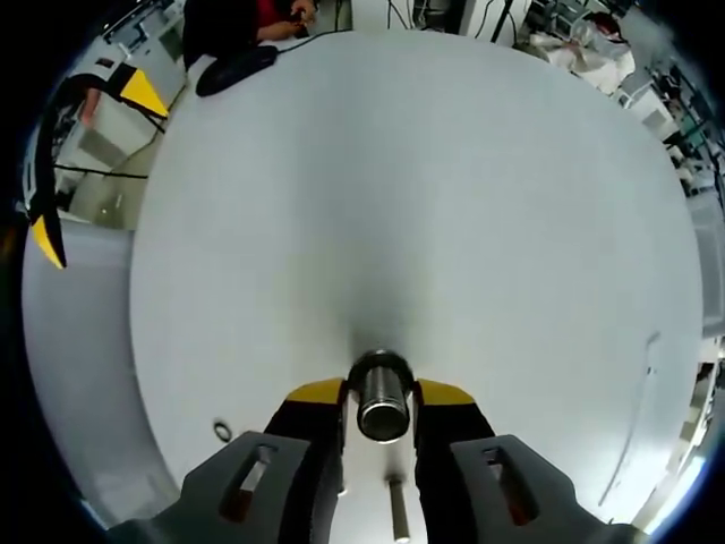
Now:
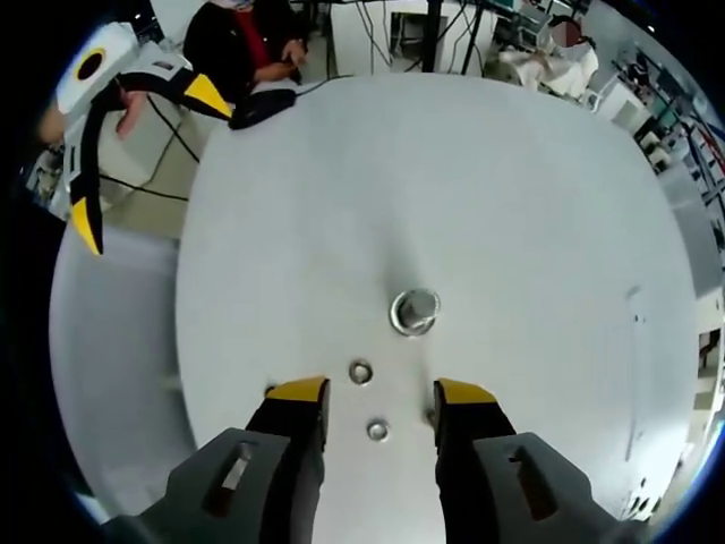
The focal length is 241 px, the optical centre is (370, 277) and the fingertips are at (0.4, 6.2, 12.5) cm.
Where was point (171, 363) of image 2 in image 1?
[129, 357]
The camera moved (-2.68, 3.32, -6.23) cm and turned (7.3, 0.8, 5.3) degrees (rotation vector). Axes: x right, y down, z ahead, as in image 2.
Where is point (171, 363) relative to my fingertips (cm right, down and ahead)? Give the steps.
Match in image 1: (129, 357)
Lens distortion: too large to triangulate
Estimated depth: about 19.5 cm
Right of the camera: about -23.1 cm
Down from the camera: about 10.0 cm
From the fingertips = (right, down, depth) - fingertips = (-23.1, 10.0, 19.5) - (0.4, 6.2, 12.5) = (-23.5, 3.8, 7.0) cm
Between the fingers? no
